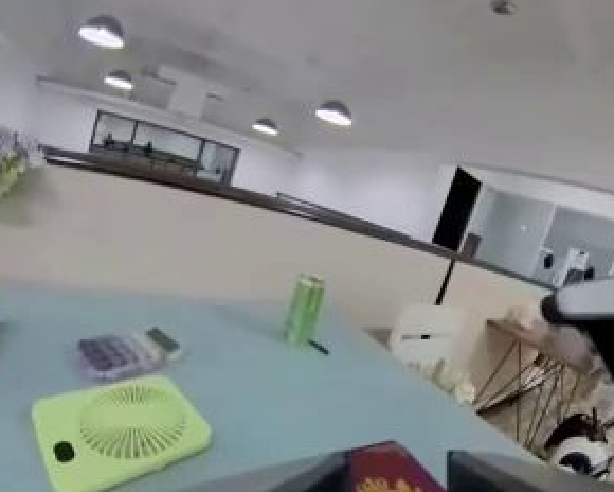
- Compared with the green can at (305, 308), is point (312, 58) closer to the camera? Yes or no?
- No
